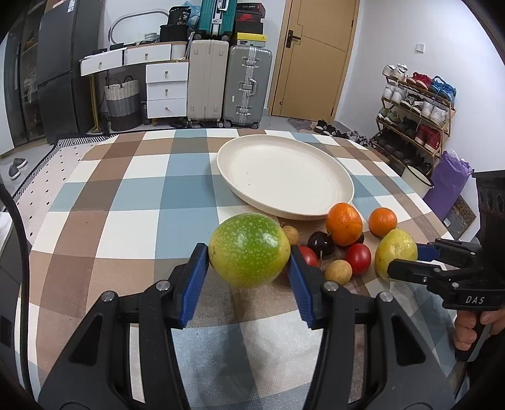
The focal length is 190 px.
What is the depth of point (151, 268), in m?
0.161
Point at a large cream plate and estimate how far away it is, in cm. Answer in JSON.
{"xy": [284, 177], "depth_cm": 30.5}
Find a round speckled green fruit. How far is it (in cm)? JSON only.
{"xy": [249, 249], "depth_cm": 9.7}
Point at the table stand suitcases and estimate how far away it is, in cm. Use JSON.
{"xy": [248, 85], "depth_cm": 171.1}
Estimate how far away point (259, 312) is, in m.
0.146
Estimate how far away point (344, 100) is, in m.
2.636
